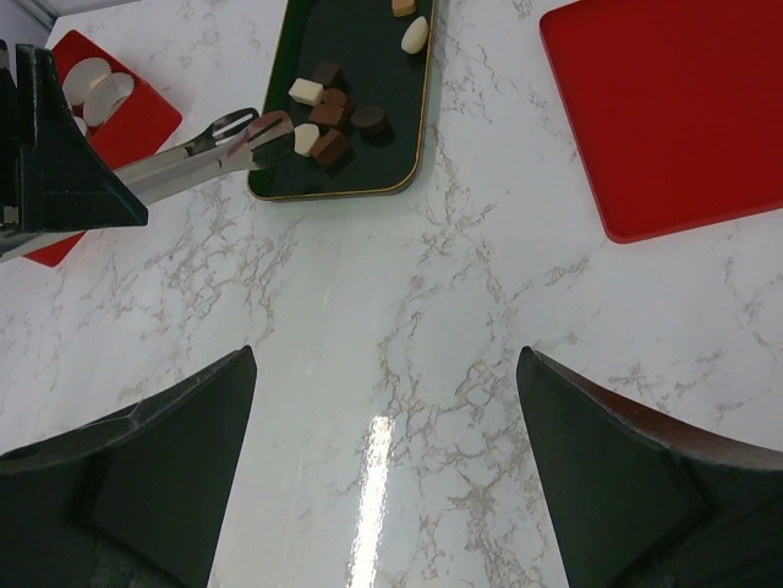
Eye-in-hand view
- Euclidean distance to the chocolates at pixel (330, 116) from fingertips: 0.392m
